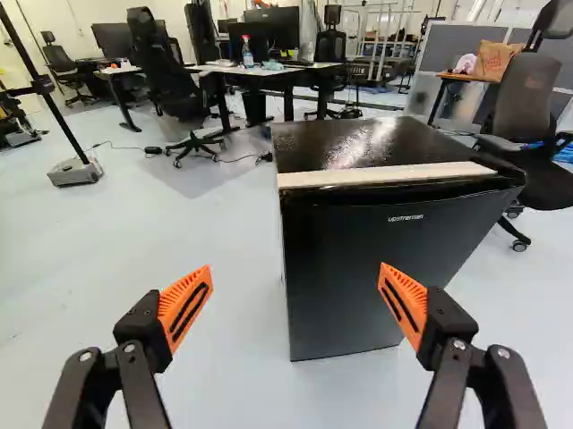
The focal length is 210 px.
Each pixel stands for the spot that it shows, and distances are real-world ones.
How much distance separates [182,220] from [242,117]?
262.5cm

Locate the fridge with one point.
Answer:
[357, 260]

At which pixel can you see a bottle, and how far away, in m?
(248, 54), 1.853 m

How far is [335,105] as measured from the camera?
154.41 inches

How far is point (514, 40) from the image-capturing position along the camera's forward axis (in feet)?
7.01

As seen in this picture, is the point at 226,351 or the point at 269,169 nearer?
the point at 226,351

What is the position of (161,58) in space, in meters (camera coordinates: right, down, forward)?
(-0.976, -1.210, 1.539)

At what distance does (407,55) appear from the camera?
518.6cm

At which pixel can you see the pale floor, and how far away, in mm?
(90, 269), 1202 mm

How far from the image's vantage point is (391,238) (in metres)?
0.43

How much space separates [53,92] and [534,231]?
7.77 metres

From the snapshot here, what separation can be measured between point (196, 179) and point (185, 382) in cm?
163.0

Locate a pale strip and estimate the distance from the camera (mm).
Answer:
(385,174), 397 mm

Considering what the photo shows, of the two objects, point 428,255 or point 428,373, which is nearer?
point 428,255

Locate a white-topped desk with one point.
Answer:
(227,70)

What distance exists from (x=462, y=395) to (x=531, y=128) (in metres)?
1.78

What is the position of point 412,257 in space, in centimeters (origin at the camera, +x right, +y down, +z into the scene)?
(26.7, 7.9, 48.5)

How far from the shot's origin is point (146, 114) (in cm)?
381.6

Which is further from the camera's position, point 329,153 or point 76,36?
point 76,36

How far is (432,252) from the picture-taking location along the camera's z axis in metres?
0.48

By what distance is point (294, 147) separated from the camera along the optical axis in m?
0.49

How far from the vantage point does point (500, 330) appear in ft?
3.01
